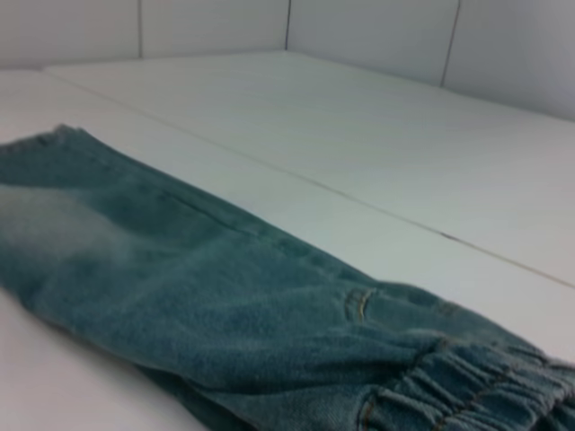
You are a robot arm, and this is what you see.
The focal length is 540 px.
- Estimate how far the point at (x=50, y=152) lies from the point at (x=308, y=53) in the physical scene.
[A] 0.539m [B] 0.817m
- B
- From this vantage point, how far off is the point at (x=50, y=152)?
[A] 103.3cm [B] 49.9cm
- B
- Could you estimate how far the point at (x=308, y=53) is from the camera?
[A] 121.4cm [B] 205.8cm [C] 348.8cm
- A
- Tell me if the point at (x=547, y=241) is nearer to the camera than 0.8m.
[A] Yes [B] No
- A
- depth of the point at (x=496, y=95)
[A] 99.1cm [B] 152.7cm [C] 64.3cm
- A
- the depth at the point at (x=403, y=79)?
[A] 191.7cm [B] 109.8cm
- B
